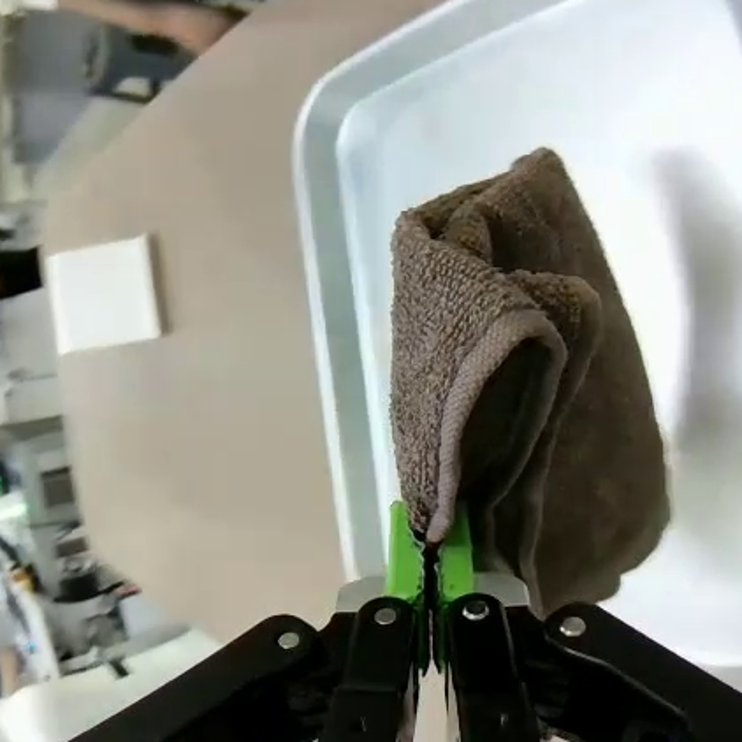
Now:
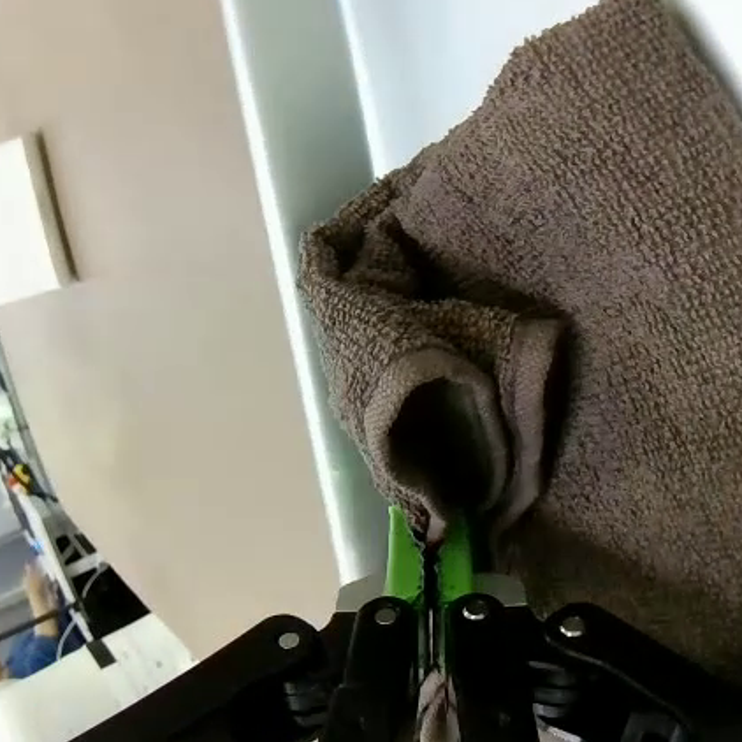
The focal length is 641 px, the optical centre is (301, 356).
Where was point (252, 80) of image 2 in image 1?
[305, 207]
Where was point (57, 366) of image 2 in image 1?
[128, 409]
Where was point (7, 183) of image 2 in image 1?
[127, 267]
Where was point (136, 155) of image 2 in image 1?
[229, 249]
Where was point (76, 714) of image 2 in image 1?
[94, 712]
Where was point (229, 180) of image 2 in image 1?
[285, 257]
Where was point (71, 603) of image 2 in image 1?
hidden
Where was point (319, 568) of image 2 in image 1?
[317, 470]
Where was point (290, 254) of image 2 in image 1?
[316, 275]
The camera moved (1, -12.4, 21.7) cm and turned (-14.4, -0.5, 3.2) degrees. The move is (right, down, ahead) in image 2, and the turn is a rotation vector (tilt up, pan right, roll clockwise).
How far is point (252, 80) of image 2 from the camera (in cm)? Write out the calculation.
In image 1: (305, 207)
Lens distortion: too large to triangulate
Depth by eye ≈ 14.6 cm
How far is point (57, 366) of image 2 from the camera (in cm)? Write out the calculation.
In image 1: (128, 409)
Lens distortion: too large to triangulate
Depth by eye ≈ 53.3 cm
